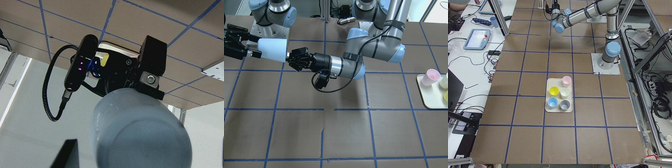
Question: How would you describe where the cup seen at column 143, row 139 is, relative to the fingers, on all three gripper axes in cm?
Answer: 0.4 cm to the left, 0.3 cm up and 0.3 cm back.

